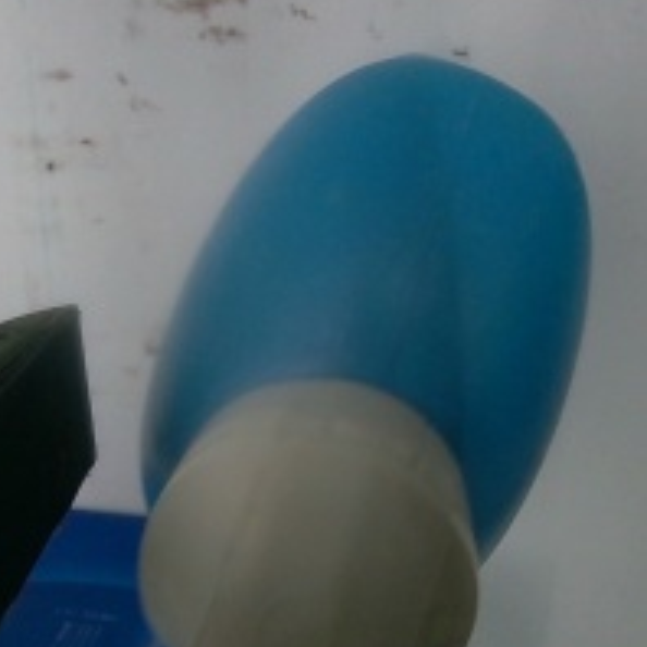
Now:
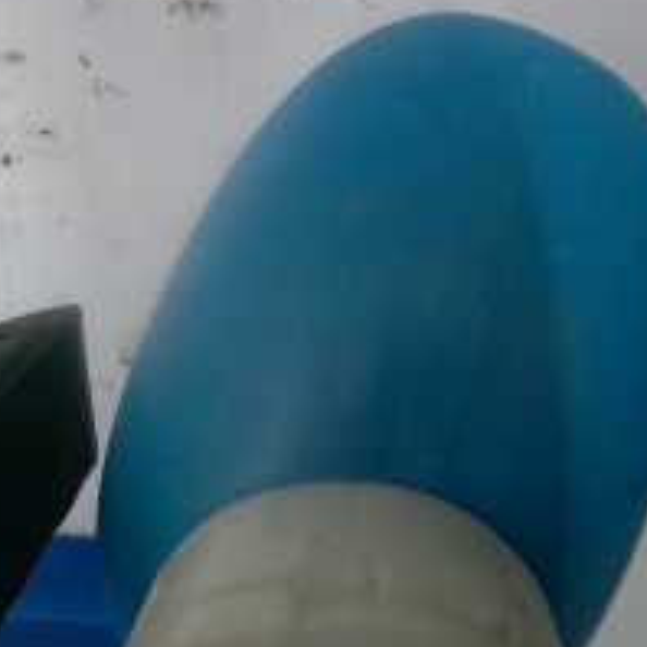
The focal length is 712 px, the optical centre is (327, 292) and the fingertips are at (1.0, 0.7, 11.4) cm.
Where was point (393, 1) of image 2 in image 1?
[398, 32]
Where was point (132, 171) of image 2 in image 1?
[162, 178]
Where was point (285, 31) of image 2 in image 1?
[301, 56]
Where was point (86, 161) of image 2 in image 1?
[121, 168]
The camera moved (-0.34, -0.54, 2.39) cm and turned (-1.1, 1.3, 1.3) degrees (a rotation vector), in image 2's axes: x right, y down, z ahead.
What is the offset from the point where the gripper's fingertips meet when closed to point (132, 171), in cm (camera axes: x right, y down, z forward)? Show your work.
In image 1: (162, 178)
Lens distortion: small, but the point shifts too little to triangulate reliably
Depth ≈ 22.1 cm
Right of the camera = (x − centre x) × depth ÷ focal length = (132 − 327) × 22.1 ÷ 712 = -6.1 cm
Down from the camera = (y − centre y) × depth ÷ focal length = (171 − 292) × 22.1 ÷ 712 = -3.8 cm
From the fingertips = (right, down, depth) − fingertips = (-6.1, -3.8, 22.1) − (1.0, 0.7, 11.4) = (-7.1, -4.5, 10.7) cm
Would closing now pinch that exact spot? no
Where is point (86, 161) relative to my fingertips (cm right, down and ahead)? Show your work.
In image 1: (121, 168)
Lens distortion: small
Without the rotation = (121, 168) rotated by (1.1, -1.3, -1.3) degrees = (100, 158)
Disparity in x = 100 − 86 = 14 px
Pixels from centre = 100 − 327 = -227 px
Depth = (focal length × move right − pixels from centre × move ahead) ÷ disparity = (712 × (-0.34) − (-227) × 2.39) ÷ 14 = (-242.08 − (-542.53)) ÷ 14 = 300.45 ÷ 14 = 21.5 cm
Right of the camera = (x − centre x) × depth ÷ focal length = (86 − 327) × 21.5 ÷ 712 = -7.3 cm
Down from the camera = (y − centre y) × depth ÷ focal length = (161 − 292) × 21.5 ÷ 712 = -4.0 cm
From the fingertips = (right, down, depth) − fingertips = (-7.3, -4.0, 21.5) − (1.0, 0.7, 11.4) = (-8.3, -4.7, 10.1) cm
Would closing now pinch that exact spot? no
